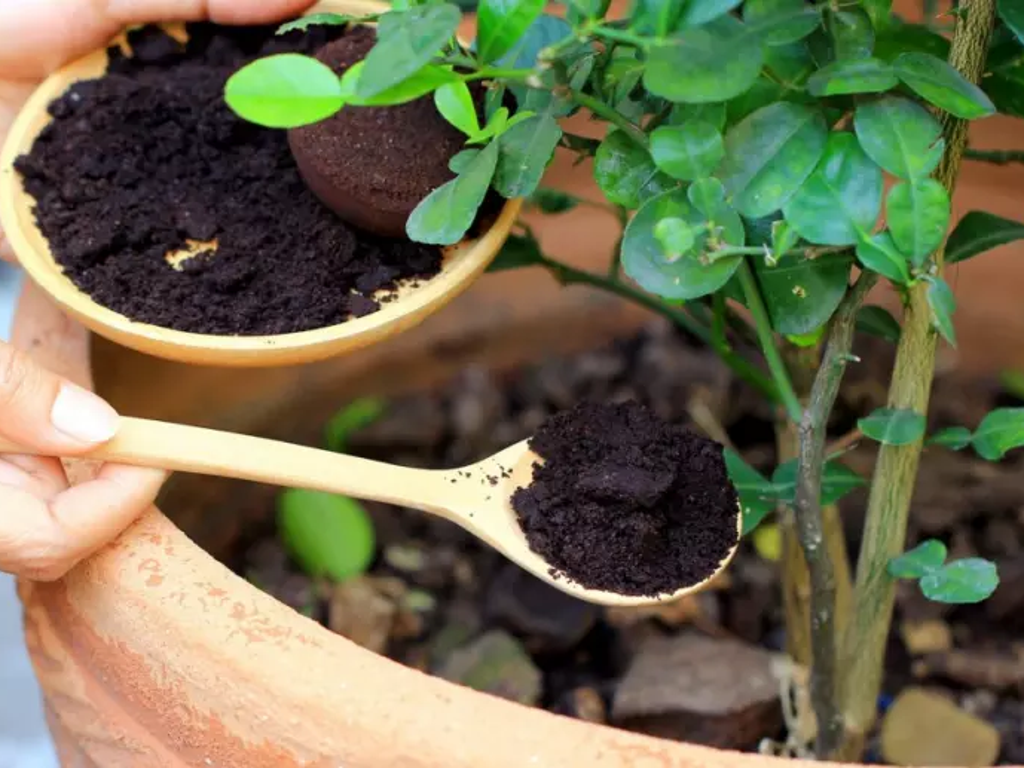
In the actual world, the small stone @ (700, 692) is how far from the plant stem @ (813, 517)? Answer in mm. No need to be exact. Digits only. 137
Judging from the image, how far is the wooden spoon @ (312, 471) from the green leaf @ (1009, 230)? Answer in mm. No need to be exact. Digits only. 211
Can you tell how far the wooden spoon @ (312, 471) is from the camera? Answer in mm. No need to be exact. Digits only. 560
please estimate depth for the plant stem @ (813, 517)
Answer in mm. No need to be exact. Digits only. 554
